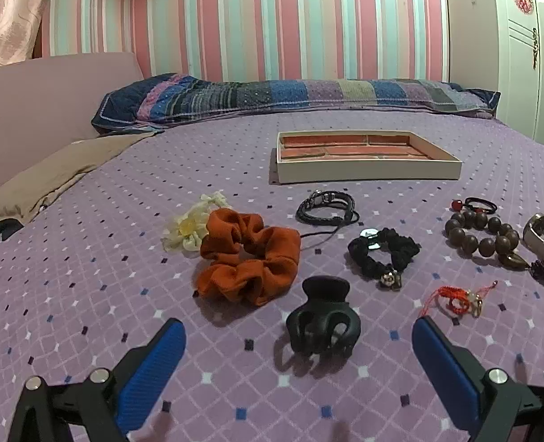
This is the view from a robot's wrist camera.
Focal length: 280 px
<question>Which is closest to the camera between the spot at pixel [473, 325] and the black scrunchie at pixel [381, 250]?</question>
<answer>The spot at pixel [473, 325]</answer>
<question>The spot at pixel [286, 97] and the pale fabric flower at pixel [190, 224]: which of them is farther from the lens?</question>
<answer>The spot at pixel [286, 97]</answer>
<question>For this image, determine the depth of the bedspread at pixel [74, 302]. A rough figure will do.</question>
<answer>Approximately 22 cm</answer>
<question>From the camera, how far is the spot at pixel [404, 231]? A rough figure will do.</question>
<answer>Approximately 28 cm</answer>
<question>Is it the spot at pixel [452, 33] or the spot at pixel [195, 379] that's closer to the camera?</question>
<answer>The spot at pixel [195, 379]</answer>
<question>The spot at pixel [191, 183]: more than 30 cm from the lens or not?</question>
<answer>Yes</answer>
